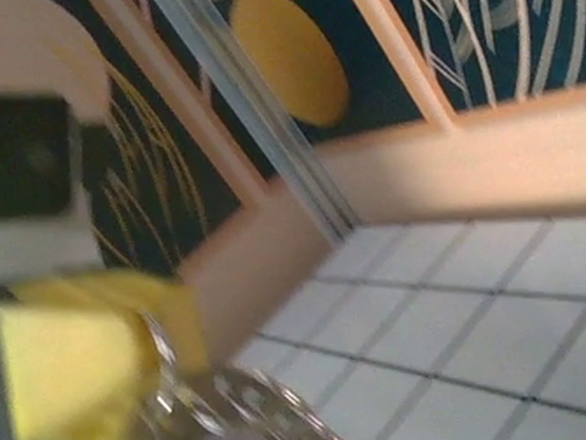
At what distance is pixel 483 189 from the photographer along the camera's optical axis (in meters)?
0.722

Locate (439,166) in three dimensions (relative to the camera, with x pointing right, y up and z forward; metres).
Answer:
(0.157, 0.056, 0.744)

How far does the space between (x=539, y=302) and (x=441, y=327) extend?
0.297 ft

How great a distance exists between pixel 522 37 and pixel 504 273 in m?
0.201

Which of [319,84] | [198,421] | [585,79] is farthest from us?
[319,84]

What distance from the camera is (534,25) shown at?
0.556m

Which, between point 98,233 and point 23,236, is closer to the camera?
point 23,236

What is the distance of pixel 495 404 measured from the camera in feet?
1.605

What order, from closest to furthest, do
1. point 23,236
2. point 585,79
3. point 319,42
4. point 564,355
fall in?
point 23,236 → point 564,355 → point 585,79 → point 319,42

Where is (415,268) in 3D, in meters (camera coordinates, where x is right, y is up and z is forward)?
(0.128, -0.051, 0.722)

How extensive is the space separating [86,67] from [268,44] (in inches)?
8.23

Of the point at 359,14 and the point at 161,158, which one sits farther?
the point at 161,158

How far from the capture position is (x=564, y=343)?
49.9 cm

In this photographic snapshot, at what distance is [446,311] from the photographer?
2.043 feet

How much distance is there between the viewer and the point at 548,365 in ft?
1.607

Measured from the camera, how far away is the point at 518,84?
60.3cm

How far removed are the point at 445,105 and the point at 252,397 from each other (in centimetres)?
57.1

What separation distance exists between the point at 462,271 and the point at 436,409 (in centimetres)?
17.8

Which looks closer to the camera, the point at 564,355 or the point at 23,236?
the point at 23,236

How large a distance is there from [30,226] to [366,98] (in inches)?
22.68

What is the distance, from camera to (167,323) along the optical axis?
0.156 meters

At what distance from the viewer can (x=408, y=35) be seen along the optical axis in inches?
25.81

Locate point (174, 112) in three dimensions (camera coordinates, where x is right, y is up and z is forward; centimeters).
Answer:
(-14.4, 12.9, 84.4)
